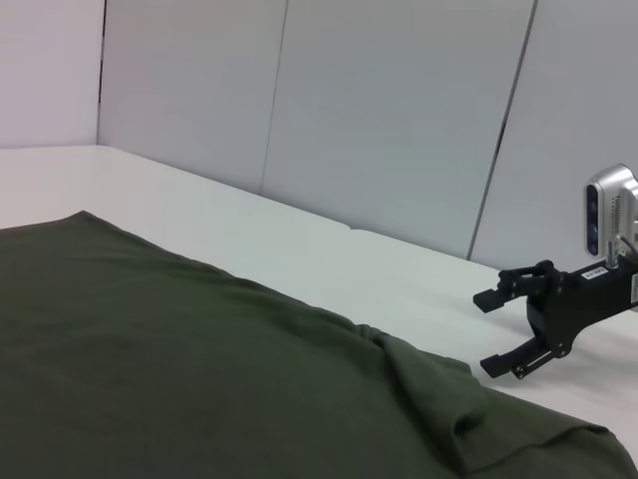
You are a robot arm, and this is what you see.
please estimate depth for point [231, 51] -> Approx. 102.1 centimetres.
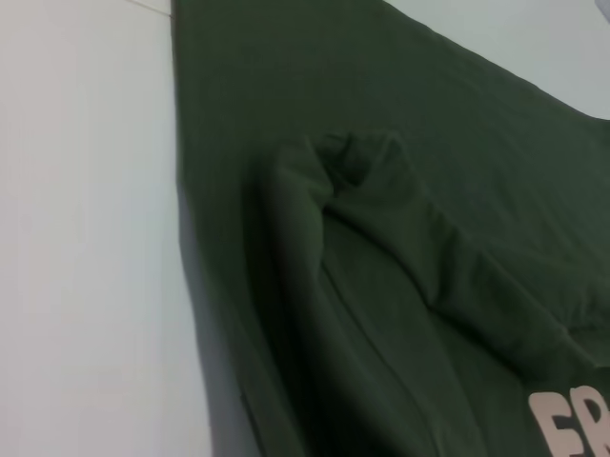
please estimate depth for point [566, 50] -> Approx. 72.7 centimetres.
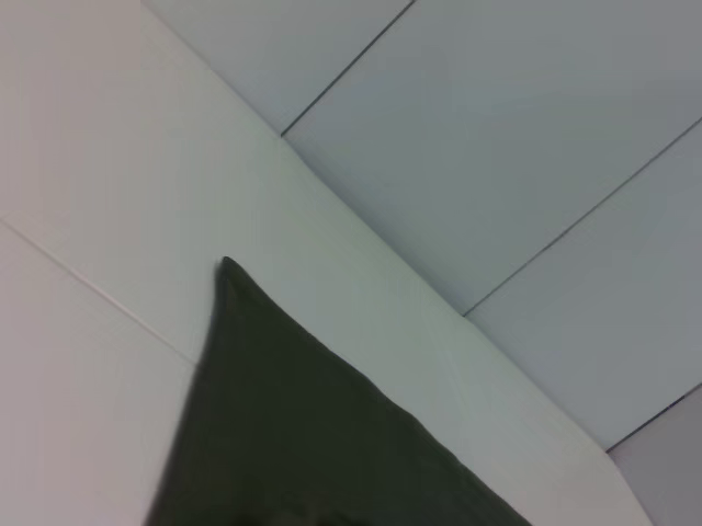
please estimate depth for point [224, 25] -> Approx. 86.6 centimetres.
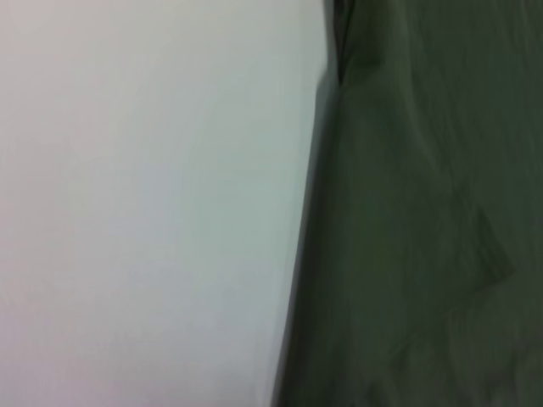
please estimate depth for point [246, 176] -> Approx. 21.1 centimetres.
